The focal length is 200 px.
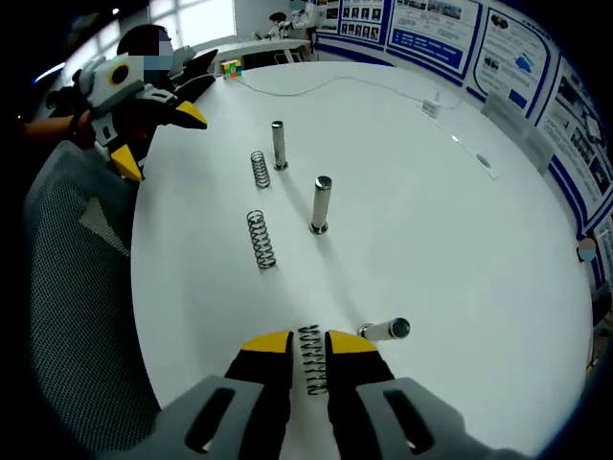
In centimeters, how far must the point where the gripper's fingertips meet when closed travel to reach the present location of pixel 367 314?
4.5

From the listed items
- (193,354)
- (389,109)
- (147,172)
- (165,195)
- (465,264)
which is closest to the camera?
(193,354)

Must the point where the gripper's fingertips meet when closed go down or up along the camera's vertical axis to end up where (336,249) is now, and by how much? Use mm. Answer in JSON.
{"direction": "up", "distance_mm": 51}

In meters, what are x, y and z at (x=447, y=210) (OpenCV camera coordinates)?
(0.167, -0.032, 0.203)

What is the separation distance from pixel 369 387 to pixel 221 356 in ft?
0.40

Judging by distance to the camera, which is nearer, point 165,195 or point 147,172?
point 165,195

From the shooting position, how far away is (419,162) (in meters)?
0.24

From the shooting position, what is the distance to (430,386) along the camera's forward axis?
0.364 ft

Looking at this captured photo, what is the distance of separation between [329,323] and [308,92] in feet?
1.42

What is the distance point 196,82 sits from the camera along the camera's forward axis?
36.2 cm

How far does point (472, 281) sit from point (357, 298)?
134mm

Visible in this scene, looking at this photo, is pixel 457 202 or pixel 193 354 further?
pixel 457 202

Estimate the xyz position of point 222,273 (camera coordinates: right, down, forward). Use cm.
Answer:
(-7.4, 3.1, 15.7)

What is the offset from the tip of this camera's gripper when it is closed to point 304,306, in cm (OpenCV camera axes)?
(-0.9, -0.9, 2.2)

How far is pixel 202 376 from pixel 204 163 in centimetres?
24.2

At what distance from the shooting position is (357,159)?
23.5 cm

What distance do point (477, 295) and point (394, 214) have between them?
0.13 metres

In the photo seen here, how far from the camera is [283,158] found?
208 mm

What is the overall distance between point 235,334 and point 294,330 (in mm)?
46

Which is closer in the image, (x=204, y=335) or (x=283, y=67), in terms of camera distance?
(x=204, y=335)

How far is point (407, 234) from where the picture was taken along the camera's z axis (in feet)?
0.60

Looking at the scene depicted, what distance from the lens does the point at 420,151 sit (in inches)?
10.18

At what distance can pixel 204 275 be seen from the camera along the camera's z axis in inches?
6.12

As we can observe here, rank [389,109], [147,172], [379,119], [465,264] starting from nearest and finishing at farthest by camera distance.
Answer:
1. [465,264]
2. [147,172]
3. [379,119]
4. [389,109]

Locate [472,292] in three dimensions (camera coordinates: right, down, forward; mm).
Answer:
(167, 58, 152)

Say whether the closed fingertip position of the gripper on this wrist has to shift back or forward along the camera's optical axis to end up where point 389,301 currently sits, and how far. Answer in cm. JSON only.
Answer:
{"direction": "forward", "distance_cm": 2.5}

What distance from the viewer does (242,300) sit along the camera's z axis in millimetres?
148
